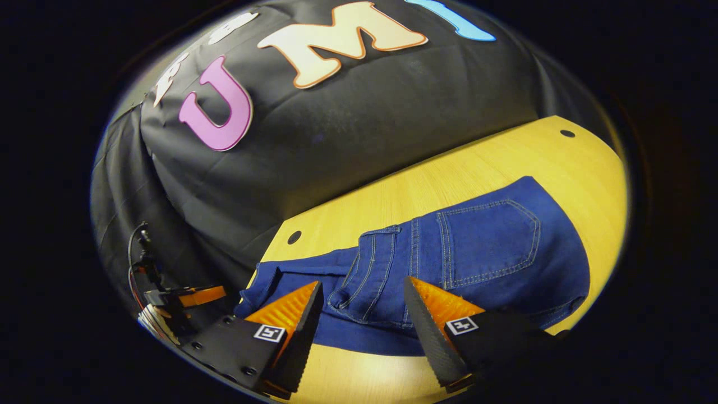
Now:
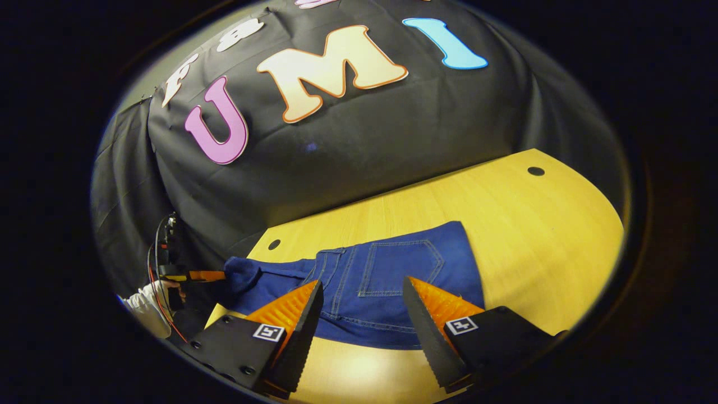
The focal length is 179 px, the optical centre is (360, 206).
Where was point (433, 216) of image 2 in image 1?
[491, 178]
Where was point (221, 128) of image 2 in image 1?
[221, 109]
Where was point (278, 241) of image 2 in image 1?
[299, 233]
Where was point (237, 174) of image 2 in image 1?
[243, 158]
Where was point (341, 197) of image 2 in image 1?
[371, 172]
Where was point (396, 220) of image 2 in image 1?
[449, 188]
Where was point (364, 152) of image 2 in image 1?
[395, 116]
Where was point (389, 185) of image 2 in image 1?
[425, 153]
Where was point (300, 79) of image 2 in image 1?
[311, 46]
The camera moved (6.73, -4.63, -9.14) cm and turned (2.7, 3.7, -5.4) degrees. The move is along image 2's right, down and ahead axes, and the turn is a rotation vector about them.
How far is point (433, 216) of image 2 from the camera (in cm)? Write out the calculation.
Same point in image 1: (491, 178)
Lens distortion: too large to triangulate
Estimated depth ≈ 37.0 cm
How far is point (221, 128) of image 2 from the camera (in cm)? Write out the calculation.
Same point in image 1: (221, 109)
Lens distortion: too large to triangulate
Estimated depth ≈ 39.7 cm
